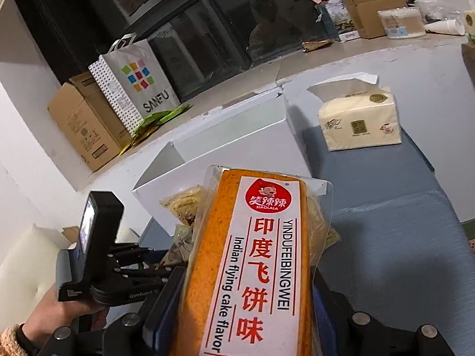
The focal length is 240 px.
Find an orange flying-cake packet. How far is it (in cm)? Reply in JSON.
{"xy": [244, 324], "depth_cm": 9.0}
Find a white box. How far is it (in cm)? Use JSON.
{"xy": [258, 138], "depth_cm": 31.2}
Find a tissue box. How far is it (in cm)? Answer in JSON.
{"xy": [358, 112], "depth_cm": 32.7}
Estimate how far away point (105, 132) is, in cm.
82.0
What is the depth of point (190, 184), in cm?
37.0
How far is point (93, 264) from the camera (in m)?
0.199
